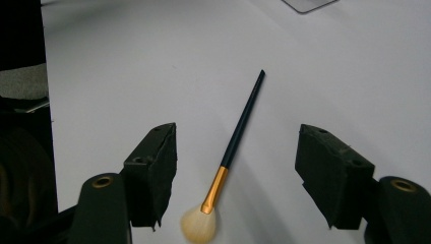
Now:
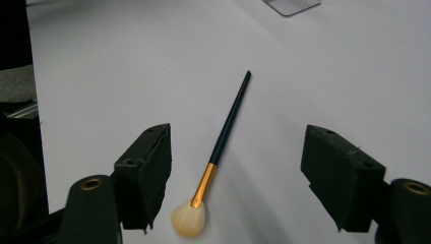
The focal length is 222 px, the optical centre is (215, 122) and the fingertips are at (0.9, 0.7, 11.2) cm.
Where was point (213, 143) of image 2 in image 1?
[225, 146]
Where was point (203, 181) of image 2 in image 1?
[214, 185]
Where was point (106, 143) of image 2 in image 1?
[115, 141]
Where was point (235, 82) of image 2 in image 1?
[248, 82]
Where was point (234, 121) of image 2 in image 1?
[247, 122]
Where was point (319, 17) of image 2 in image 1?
[337, 14]
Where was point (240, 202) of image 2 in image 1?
[249, 207]
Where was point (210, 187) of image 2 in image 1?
[221, 192]
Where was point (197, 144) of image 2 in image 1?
[208, 146]
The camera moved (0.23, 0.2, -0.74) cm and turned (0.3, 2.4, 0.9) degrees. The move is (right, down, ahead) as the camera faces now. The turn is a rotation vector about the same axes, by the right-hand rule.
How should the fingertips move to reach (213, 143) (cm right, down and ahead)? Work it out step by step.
Same point in image 1: (225, 146)
Lens distortion: small
Without the rotation = (225, 146) rotated by (-0.3, -2.4, -0.9) degrees = (216, 147)
Parallax in y = 147 - 143 = 4 px, too small to triangulate
Depth by eye ≈ 19.4 cm
Right of the camera = (x - centre x) * depth / focal length = (213 - 215) * 19.4 / 222 = -0.2 cm
Down from the camera = (y - centre y) * depth / focal length = (143 - 122) * 19.4 / 222 = 1.8 cm
Offset = (right, down, depth) - fingertips = (-0.2, 1.8, 19.4) - (0.9, 0.7, 11.2) = (-1.1, 1.1, 8.2) cm
If I closed now, would that point be between the fingertips? no
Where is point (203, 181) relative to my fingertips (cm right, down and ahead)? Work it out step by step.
Same point in image 1: (214, 185)
Lens distortion: small
Without the rotation = (214, 185) rotated by (-0.3, -2.4, -0.9) degrees = (206, 186)
Parallax in y = 186 - 181 = 5 px, too small to triangulate
Depth by eye ≈ 17.1 cm
Right of the camera = (x - centre x) * depth / focal length = (203 - 215) * 17.1 / 222 = -0.9 cm
Down from the camera = (y - centre y) * depth / focal length = (181 - 122) * 17.1 / 222 = 4.5 cm
Offset = (right, down, depth) - fingertips = (-0.9, 4.5, 17.1) - (0.9, 0.7, 11.2) = (-1.8, 3.8, 5.9) cm
If I closed now, would that point be between the fingertips? no
